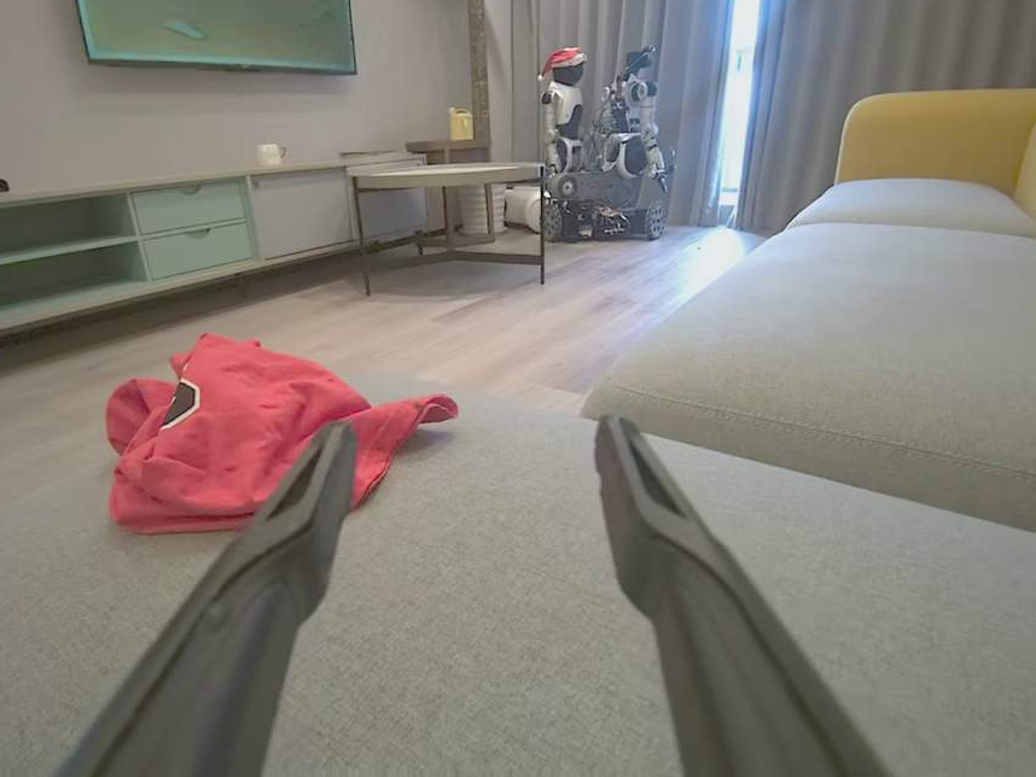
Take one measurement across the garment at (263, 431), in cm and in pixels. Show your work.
Physical size ≈ 23.6 cm
Edges: (108, 436), (418, 427)
Size in pixels = √((418 − 108)² + (436 − 427)²) = 310 px
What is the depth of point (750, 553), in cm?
29.9
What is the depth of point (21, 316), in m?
1.725
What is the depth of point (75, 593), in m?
0.312
